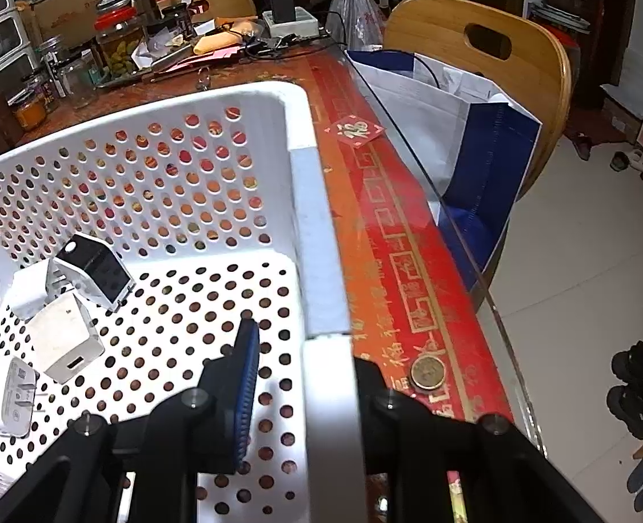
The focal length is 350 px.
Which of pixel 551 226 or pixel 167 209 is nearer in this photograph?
pixel 167 209

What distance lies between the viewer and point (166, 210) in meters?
0.217

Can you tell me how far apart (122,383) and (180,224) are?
114 mm

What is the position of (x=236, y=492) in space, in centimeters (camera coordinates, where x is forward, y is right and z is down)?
(14.7, -4.0, 11.8)

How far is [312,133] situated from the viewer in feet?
0.416

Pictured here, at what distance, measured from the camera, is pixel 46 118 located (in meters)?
0.518

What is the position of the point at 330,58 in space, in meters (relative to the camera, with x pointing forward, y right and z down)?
(0.515, 0.021, -0.334)

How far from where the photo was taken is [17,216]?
202 millimetres

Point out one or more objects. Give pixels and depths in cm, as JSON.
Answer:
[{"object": "black-and-white charger", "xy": [92, 269], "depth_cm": 19.2}, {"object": "wooden chair", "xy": [480, 52], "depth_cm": 48.3}, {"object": "coin", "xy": [426, 372], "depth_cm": 19.3}]

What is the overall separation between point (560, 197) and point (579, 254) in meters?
0.343

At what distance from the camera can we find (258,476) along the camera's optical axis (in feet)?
0.501

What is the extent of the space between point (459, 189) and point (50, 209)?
1.714ft

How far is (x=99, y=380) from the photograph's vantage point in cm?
18.4

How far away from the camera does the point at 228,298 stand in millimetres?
221

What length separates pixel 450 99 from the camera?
426mm

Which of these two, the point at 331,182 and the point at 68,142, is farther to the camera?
the point at 331,182

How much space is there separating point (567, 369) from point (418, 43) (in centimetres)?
101.9

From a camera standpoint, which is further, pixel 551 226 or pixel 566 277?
pixel 551 226
